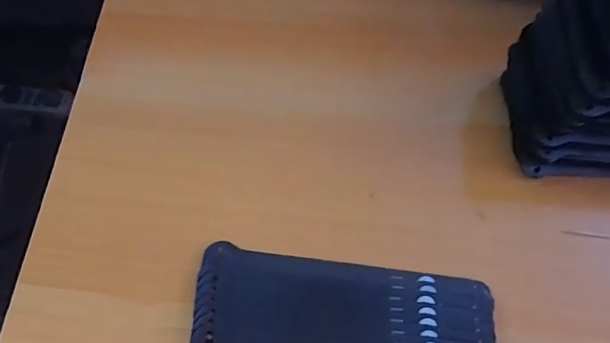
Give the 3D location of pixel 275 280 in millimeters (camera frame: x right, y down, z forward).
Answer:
(-22, 79, 342)

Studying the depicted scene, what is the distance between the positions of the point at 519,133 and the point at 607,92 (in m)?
0.072

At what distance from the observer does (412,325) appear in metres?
0.324

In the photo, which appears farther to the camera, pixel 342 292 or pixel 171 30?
pixel 171 30

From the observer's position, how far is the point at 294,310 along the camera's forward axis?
33.5 centimetres

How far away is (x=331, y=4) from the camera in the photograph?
453 mm

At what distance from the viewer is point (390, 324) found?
32.5 cm

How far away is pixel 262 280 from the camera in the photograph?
34.0 cm

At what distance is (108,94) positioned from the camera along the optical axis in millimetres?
401

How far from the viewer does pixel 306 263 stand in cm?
34.9

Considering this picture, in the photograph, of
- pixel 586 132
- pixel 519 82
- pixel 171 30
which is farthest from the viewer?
pixel 171 30

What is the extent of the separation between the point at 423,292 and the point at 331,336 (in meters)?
0.070

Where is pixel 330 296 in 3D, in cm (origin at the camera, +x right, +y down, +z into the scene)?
(1.7, 8.9, 33.9)

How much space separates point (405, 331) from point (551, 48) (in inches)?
8.56

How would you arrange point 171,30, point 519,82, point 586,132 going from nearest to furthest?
point 586,132
point 519,82
point 171,30

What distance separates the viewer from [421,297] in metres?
0.333

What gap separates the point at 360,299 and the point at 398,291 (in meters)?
0.026

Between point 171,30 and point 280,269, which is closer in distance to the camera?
point 280,269

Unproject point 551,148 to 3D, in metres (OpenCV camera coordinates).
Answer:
(0.172, -0.017, 0.341)

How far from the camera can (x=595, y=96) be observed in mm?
300

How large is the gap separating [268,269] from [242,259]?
0.020m
